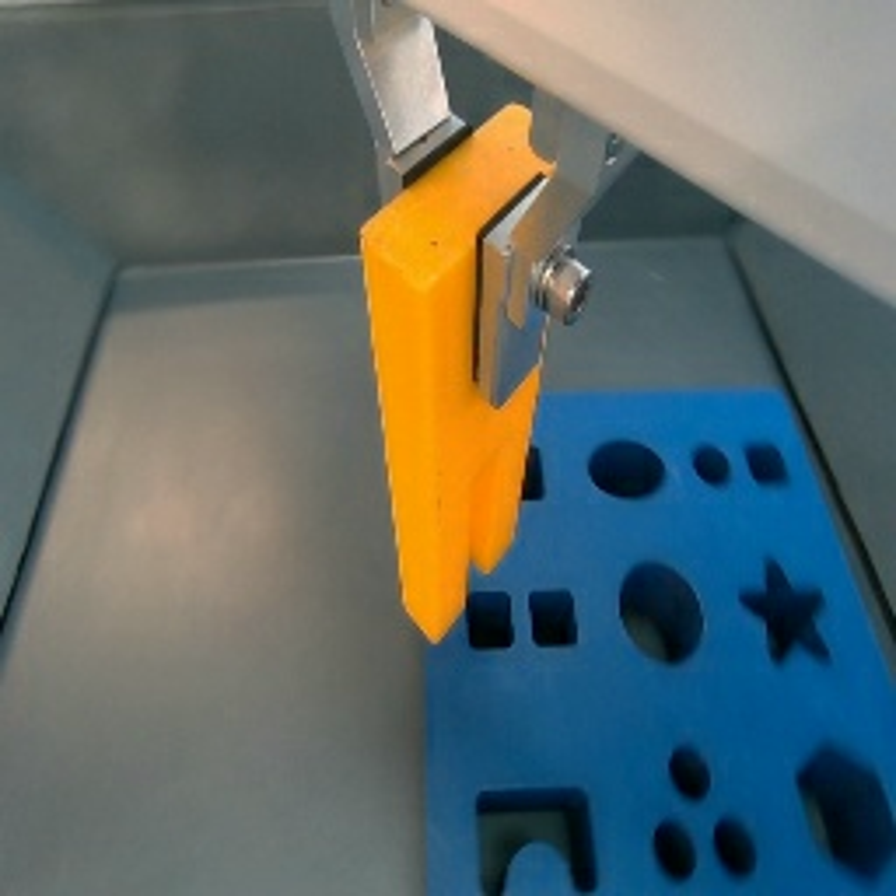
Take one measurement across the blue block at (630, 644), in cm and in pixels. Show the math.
Real size ≈ 22.2 cm
Edge pixels: (439, 644), (876, 644)
Apparent size = 876 - 439 = 437 px
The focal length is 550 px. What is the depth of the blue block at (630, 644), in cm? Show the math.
Depth = focal length * real size / apparent size = 550 * 22.2 / 437 = 27.9 cm
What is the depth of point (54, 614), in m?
0.330
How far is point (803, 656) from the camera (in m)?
0.271
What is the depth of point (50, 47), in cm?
36.5
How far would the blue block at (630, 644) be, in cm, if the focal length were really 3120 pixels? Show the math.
Depth = focal length * real size / apparent size = 3120 * 22.2 / 437 = 158.5 cm
